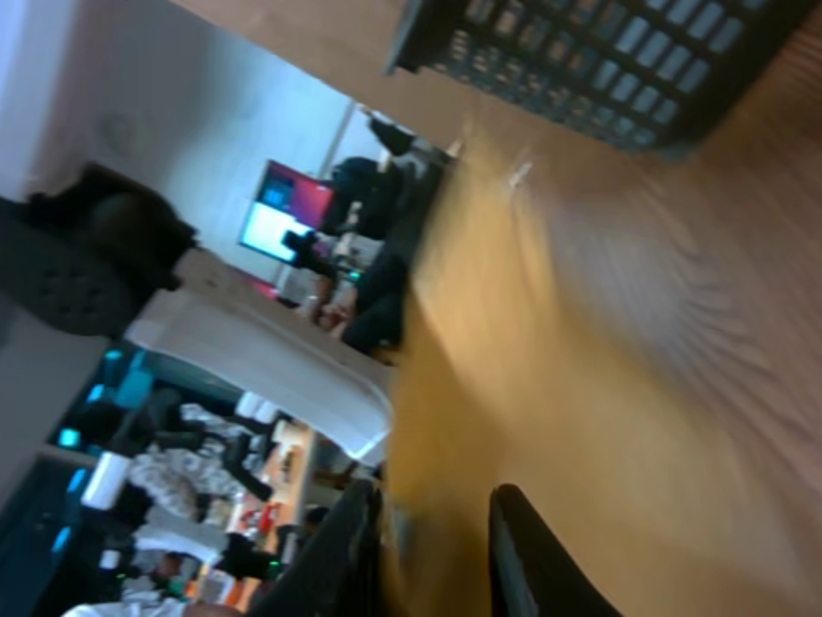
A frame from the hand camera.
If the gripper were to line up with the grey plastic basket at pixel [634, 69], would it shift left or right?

right

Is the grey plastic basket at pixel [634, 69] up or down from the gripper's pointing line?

Up.

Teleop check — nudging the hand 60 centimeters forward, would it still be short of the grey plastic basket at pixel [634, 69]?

No.

